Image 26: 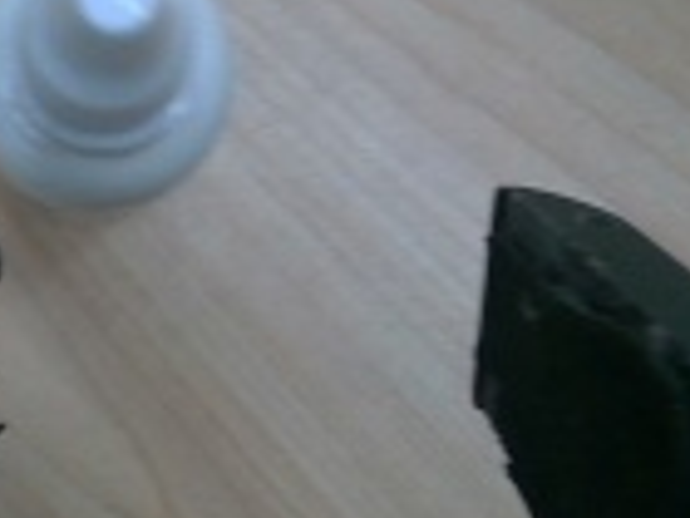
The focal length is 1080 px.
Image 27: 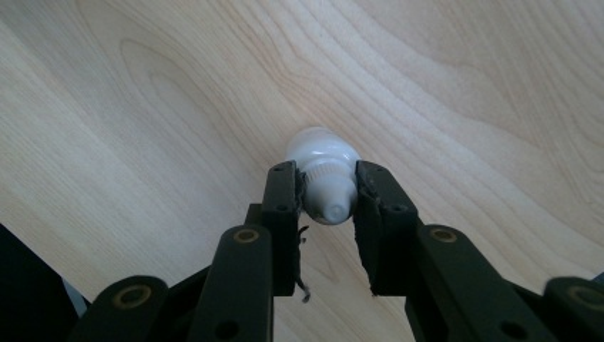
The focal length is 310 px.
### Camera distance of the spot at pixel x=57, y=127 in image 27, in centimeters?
16.4

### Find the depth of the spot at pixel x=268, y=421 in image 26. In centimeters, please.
16.8

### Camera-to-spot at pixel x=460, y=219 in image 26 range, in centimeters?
17.7

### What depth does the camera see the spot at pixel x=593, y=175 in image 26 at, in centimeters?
18.3

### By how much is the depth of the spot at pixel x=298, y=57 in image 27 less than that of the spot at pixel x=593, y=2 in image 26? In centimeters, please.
2.6

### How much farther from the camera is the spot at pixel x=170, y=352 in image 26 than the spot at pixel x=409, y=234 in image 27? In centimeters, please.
8.7

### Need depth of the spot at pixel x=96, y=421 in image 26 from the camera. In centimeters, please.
16.1

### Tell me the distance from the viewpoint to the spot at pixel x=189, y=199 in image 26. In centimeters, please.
16.5

